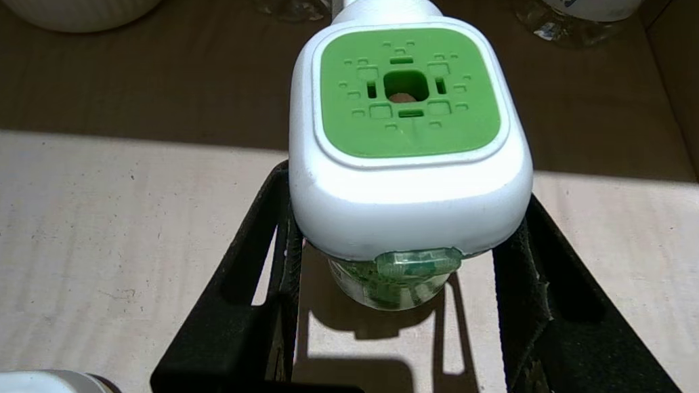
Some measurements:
the point at x=227, y=11 z-depth	26 cm.
the point at x=40, y=326 depth value	17 cm.
the point at x=84, y=328 range from camera	17 cm.
the point at x=563, y=219 z distance from camera	20 cm.
